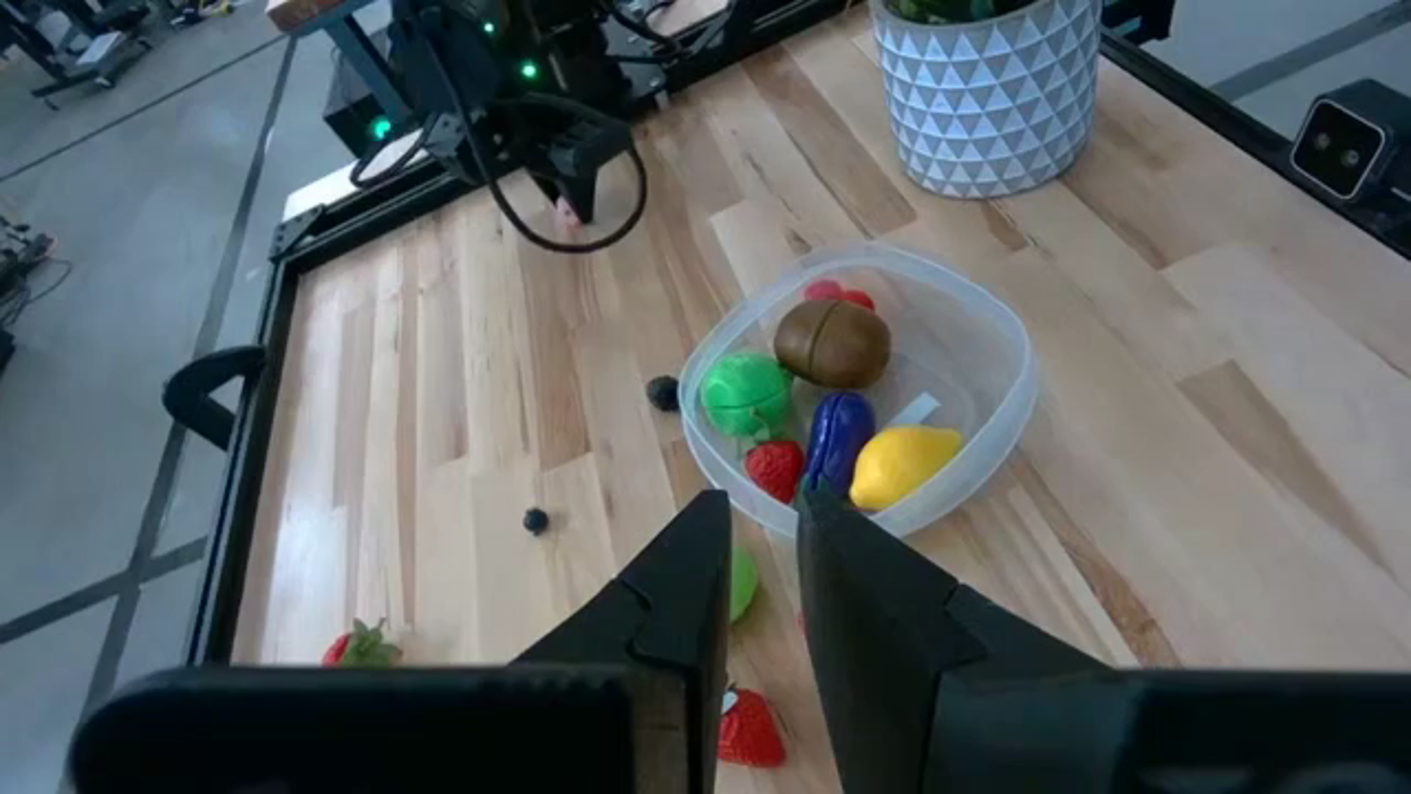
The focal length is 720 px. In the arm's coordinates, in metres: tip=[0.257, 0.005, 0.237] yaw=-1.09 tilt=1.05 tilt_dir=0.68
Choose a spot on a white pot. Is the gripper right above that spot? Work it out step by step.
White pot: at (993, 80)
Where the gripper would land: below the picture
Gap right in the picture ≈ 0.107 m
Gap up in the picture ≈ 0.344 m
Picture right, in the arm's axes = (cos(yaw), sin(yaw)) = (cos(-1.09), sin(-1.09)) = (0.462, -0.887)
Picture up, in the arm's axes = (-sin(yaw), cos(yaw)) = (0.887, 0.462)
Move = gap right × picture right + gap up × picture up = 0.107 × (0.462, -0.887) + 0.344 × (0.887, 0.462) = (0.355, 0.064) m
Goal = tip + move = (0.257, 0.005) + (0.355, 0.064) = (0.612, 0.069) m
Length of the move = √(0.355² + 0.064²) = 0.361 m
Lined up (within 0.02 m)? 0.361 ≥ 0.02, so no
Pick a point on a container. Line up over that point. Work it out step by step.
Container: at (962, 367)
Where the gripper would land: below the picture
Gap right in the picture ≈ 0.055 m
Gap up in the picture ≈ 0.217 m
Picture right, in the arm's axes = (cos(yaw), sin(yaw)) = (cos(-1.09), sin(-1.09)) = (0.462, -0.887)
Picture up, in the arm's axes = (-sin(yaw), cos(yaw)) = (0.887, 0.462)
Move = gap right × picture right + gap up × picture up = 0.055 × (0.462, -0.887) + 0.217 × (0.887, 0.462) = (0.218, 0.051) m
Goal = tip + move = (0.257, 0.005) + (0.218, 0.051) = (0.475, 0.056) m
Length of the move = √(0.218² + 0.051²) = 0.224 m
Lined up before the move (within 0.02 m)? 0.224 ≥ 0.02, so no
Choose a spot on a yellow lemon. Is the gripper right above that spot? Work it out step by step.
Yellow lemon: at (909, 453)
Where the gripper would land: below the picture
Gap right in the picture ≈ 0.017 m
Gap up in the picture ≈ 0.133 m
Picture right, in the arm's axes = (cos(yaw), sin(yaw)) = (cos(-1.09), sin(-1.09)) = (0.462, -0.887)
Picture up, in the arm's axes = (-sin(yaw), cos(yaw)) = (0.887, 0.462)
Move = gap right × picture right + gap up × picture up = 0.017 × (0.462, -0.887) + 0.133 × (0.887, 0.462) = (0.126, 0.046) m
Goal = tip + move = (0.257, 0.005) + (0.126, 0.046) = (0.383, 0.051) m
Length of the move = √(0.126² + 0.046²) = 0.134 m
Lined up (within 0.02 m)? 0.134 ≥ 0.02, so no
